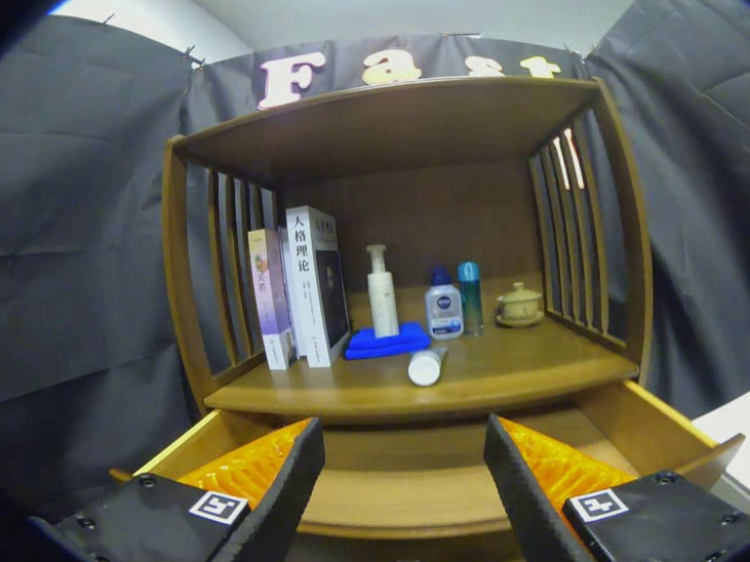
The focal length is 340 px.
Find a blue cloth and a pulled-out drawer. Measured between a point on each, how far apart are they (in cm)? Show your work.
Blue cloth: pixel (386, 343), depth ~ 51.8 cm
Pulled-out drawer: pixel (401, 498), depth ~ 29.7 cm
Offset across the image ~ 16.7 cm
Depth offset = 51.8 - 29.7 = 22.1 cm
Distance = sqrt(offset across the image**2 + depth offset**2) = sqrt(16.7**2 + 22.1**2) = 27.7 cm
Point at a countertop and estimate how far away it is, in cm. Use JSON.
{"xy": [524, 365], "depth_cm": 39.6}
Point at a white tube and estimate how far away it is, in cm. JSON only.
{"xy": [425, 367], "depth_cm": 37.6}
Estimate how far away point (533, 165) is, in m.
0.592
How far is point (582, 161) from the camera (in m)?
0.394
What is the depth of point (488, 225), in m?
0.646
